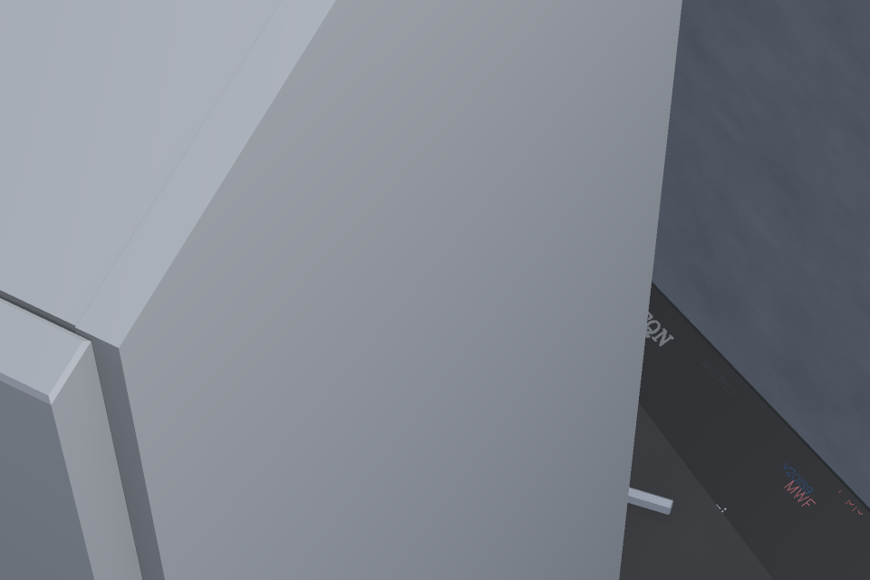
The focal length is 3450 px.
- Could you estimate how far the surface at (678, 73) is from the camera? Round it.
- Approximately 2.0 meters
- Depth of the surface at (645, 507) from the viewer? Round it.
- Approximately 1.4 meters
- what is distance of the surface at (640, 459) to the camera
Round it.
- Approximately 1.4 meters
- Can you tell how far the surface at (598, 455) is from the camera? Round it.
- Approximately 1.1 meters
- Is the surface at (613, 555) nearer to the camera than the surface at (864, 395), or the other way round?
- The surface at (613, 555)
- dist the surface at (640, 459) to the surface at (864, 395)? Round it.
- Approximately 0.7 meters
